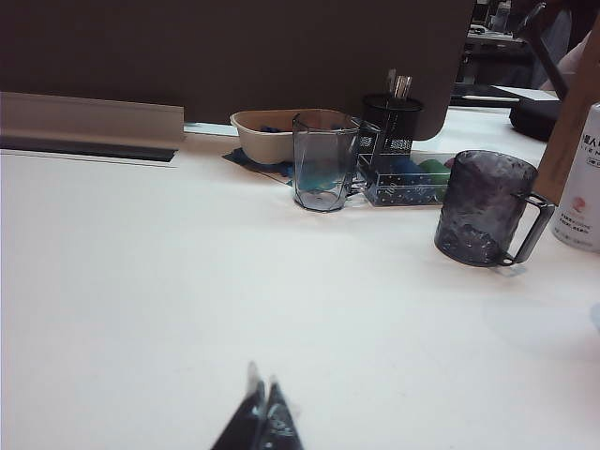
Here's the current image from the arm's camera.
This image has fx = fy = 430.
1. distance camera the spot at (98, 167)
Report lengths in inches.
22.0 inches
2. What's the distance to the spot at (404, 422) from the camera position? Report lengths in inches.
10.4 inches
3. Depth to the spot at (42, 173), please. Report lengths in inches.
20.8 inches
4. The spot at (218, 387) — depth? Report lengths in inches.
10.9 inches
